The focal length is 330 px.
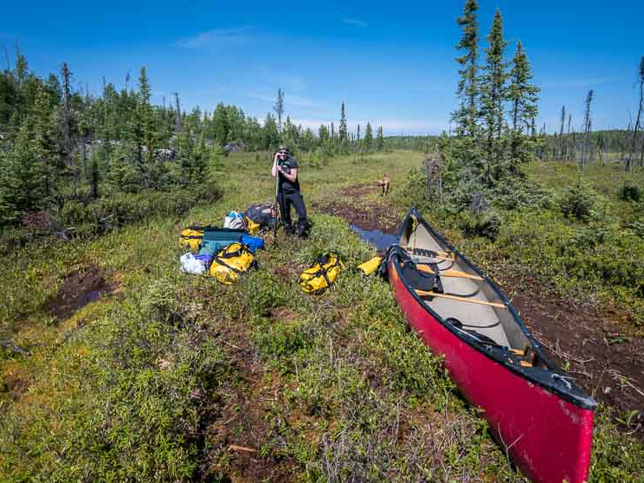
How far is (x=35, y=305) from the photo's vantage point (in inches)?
249

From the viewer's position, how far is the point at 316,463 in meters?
2.84

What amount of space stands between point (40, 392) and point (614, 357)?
8.30 meters

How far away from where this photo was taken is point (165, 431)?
9.72 ft

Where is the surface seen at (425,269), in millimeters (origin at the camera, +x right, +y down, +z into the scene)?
(2110, 580, 6963)

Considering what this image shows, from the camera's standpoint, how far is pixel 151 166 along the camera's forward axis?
18.8 metres

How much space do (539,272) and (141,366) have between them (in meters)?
8.64

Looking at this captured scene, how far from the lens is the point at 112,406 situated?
3080 millimetres

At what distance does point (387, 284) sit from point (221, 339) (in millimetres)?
3538

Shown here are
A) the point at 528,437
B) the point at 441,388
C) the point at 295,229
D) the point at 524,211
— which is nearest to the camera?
the point at 528,437

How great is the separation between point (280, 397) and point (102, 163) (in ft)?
94.8

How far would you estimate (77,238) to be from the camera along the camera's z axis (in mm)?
9933

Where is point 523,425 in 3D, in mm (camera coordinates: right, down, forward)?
(1848, 1700, 3177)

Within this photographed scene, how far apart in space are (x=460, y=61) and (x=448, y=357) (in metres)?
19.2

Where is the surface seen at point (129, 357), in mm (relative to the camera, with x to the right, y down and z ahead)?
(-2429, 1464, 4011)

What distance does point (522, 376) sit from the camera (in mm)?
3114

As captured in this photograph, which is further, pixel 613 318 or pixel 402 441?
pixel 613 318

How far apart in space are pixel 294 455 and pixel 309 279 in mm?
3568

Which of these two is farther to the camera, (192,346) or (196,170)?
(196,170)

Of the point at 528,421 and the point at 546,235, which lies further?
the point at 546,235

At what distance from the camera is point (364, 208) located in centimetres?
1761

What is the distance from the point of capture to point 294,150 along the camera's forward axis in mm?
52416

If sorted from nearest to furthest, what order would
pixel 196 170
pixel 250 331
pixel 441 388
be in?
1. pixel 441 388
2. pixel 250 331
3. pixel 196 170
